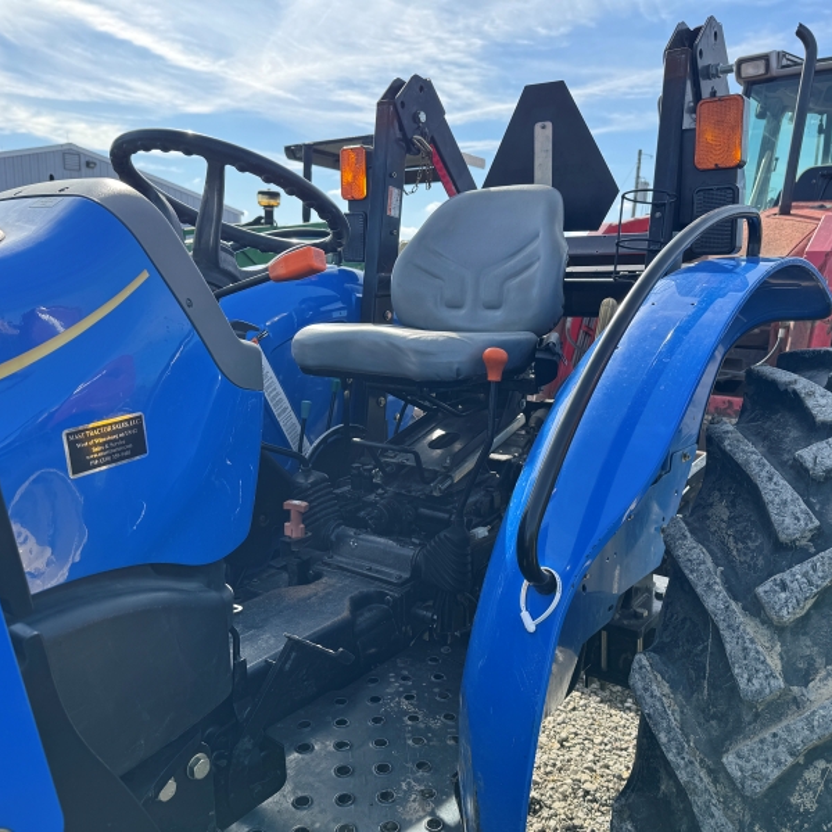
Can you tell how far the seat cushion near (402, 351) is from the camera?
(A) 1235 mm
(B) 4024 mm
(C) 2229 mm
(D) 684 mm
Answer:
C
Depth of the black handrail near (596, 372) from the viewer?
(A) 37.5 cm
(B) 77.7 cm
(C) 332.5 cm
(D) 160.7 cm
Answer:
D
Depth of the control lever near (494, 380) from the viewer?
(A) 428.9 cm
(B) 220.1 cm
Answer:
B
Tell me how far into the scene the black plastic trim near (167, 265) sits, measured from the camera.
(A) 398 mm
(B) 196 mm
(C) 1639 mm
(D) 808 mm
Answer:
C
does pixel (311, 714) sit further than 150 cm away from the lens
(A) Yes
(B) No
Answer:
A
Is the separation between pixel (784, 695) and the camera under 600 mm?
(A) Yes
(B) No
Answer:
B
